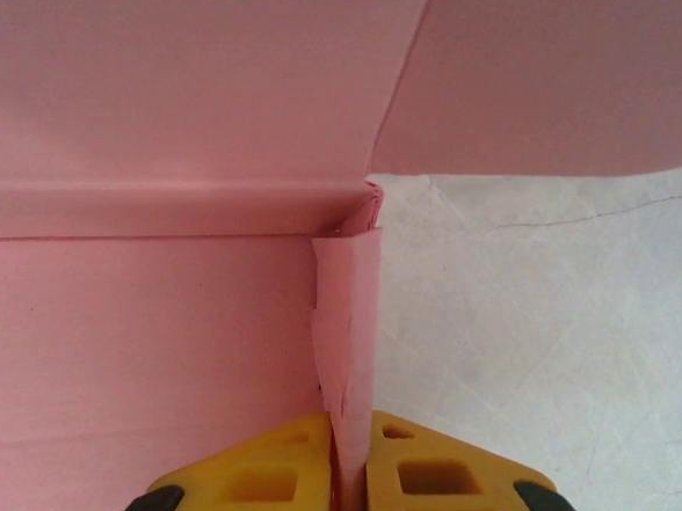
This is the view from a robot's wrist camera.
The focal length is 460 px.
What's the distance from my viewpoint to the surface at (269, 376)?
9.9 centimetres
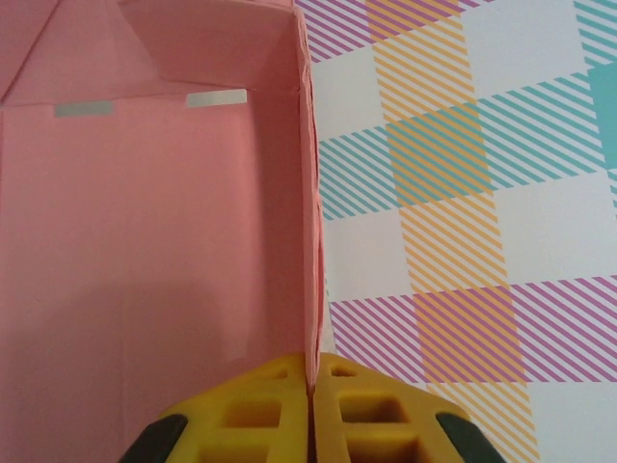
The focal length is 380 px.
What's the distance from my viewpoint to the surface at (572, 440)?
31.6 centimetres
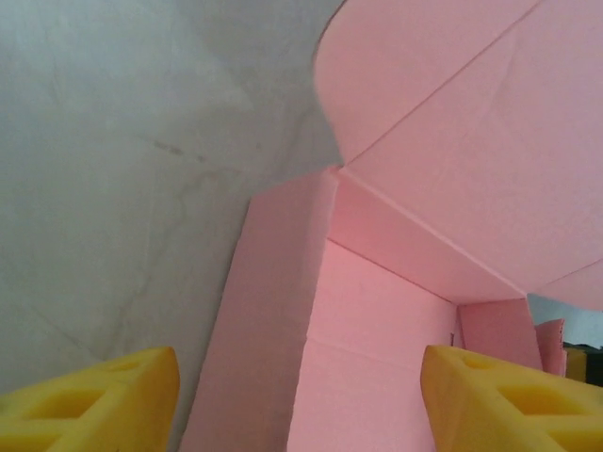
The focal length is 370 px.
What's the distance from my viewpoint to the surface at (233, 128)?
13.5 centimetres
